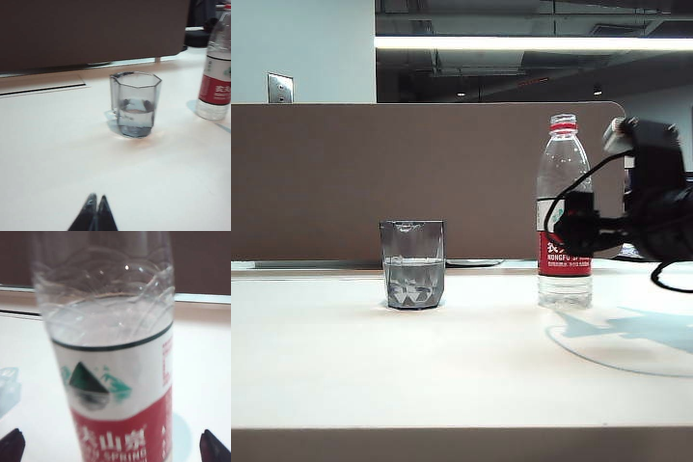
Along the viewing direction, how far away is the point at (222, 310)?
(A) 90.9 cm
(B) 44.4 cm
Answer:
(B)
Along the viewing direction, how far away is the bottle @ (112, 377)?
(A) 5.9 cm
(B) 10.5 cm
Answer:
(B)
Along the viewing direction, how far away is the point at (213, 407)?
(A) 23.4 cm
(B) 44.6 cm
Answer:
(A)
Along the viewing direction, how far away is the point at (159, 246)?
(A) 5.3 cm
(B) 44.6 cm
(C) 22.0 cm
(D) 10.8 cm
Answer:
(B)
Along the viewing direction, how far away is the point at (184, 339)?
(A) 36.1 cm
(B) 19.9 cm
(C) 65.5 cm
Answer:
(A)
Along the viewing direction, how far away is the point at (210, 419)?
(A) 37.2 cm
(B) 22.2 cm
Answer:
(B)
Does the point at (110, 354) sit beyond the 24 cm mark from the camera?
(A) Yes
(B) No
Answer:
(B)
